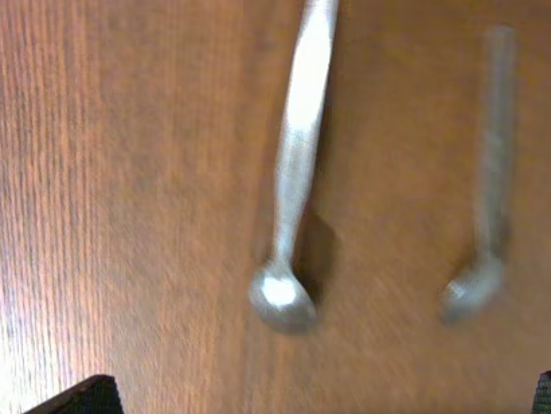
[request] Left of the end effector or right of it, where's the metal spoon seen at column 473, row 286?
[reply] Right.
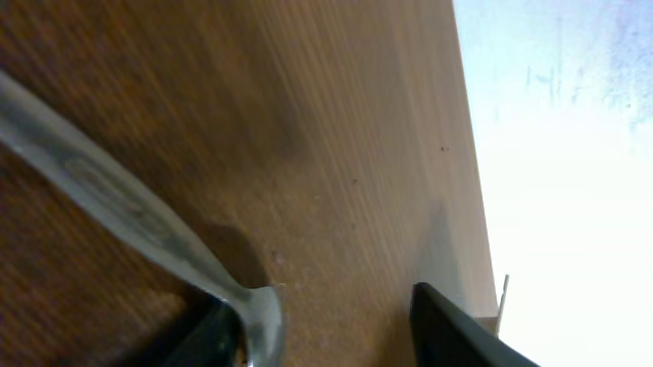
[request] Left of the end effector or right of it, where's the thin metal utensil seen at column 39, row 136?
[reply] Left.
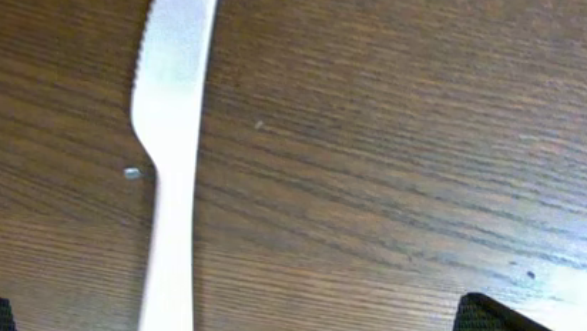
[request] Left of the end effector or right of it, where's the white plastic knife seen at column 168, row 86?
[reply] Left.
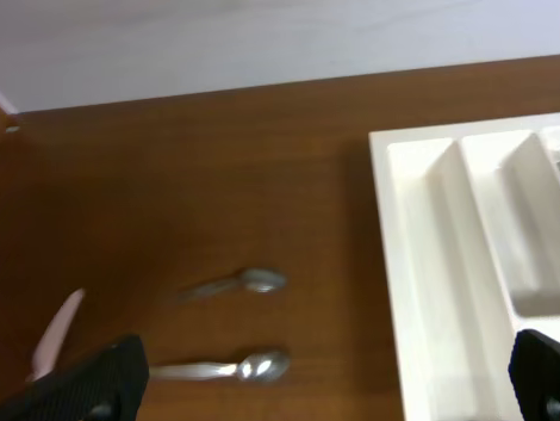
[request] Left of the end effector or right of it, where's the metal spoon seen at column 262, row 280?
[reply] Left.
